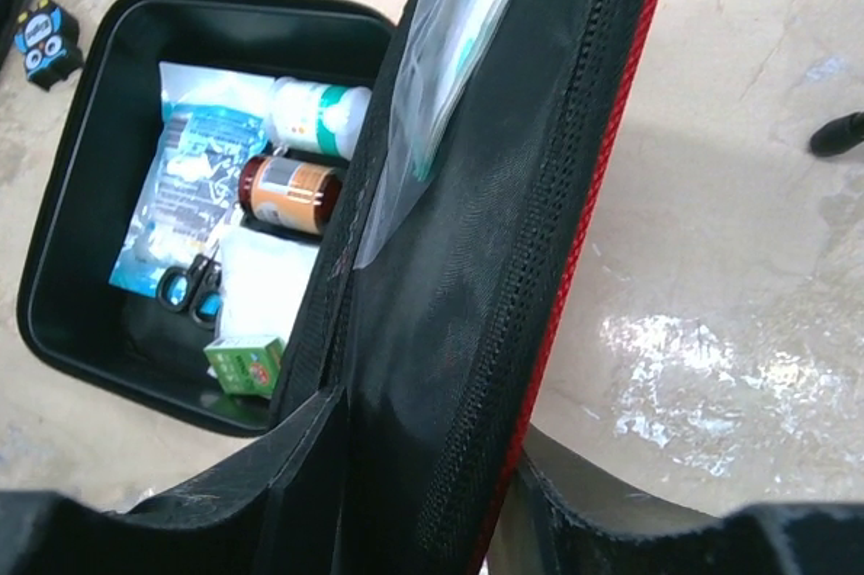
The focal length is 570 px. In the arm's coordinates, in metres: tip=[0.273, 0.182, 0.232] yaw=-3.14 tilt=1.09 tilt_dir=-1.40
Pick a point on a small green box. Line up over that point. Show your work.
Small green box: at (246, 363)
Spot straight below the gripper: (405, 397)
Offset right in the picture ≈ -0.160 m
Offset up in the picture ≈ 0.034 m
Picture right, in the arm's axes = (cos(yaw), sin(yaw)) = (cos(-3.14), sin(-3.14)) = (-1.000, -0.002)
Picture up, in the arm's axes = (-sin(yaw), cos(yaw)) = (0.002, -1.000)
Move = offset right × picture right + offset up × picture up = -0.160 × (-1.000, -0.002) + 0.034 × (0.002, -1.000) = (0.160, -0.034) m
New position = tip + move = (0.273, 0.182) + (0.160, -0.034) = (0.433, 0.148) m
Length of the move = √(0.160² + (-0.034)²) = 0.164 m
Lined up before the move (within 0.02 m)? 0.164 ≥ 0.02, so no
